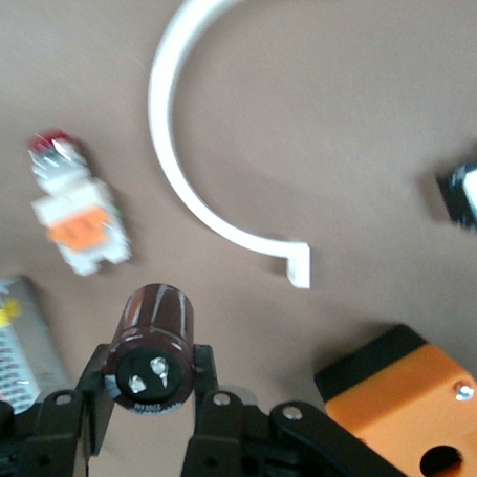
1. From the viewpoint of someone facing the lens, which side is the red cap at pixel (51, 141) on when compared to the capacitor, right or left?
right
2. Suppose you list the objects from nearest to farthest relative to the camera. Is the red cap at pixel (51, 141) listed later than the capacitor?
yes
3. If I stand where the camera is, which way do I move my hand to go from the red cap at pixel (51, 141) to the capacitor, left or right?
right
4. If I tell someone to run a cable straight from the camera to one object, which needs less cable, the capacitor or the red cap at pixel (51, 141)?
the capacitor
